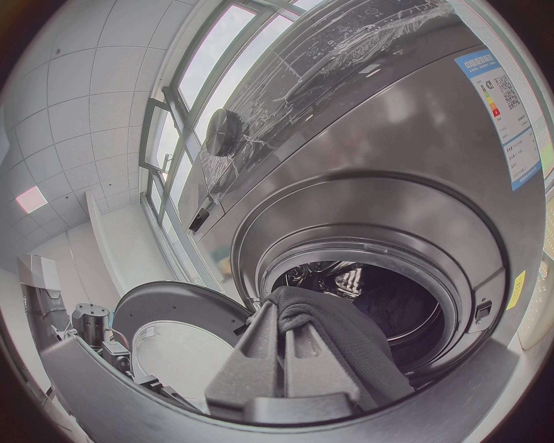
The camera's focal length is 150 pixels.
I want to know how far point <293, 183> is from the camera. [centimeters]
14.6 centimeters

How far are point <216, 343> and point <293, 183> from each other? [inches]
14.0 inches

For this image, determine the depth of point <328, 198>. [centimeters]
13.6 centimeters

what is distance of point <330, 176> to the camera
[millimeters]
124 millimeters

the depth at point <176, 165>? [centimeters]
182.3 centimeters

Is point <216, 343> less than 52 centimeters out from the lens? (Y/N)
Y

